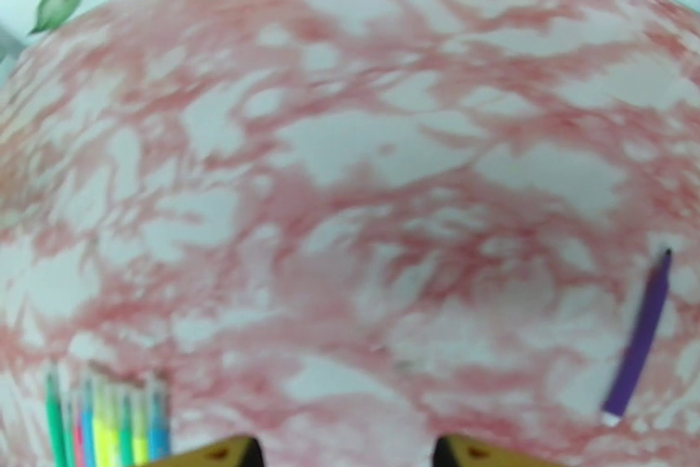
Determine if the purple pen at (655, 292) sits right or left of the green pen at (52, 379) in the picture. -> Right.
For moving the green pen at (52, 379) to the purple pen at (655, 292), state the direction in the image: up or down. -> Up.
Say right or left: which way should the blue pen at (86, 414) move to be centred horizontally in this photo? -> Right.
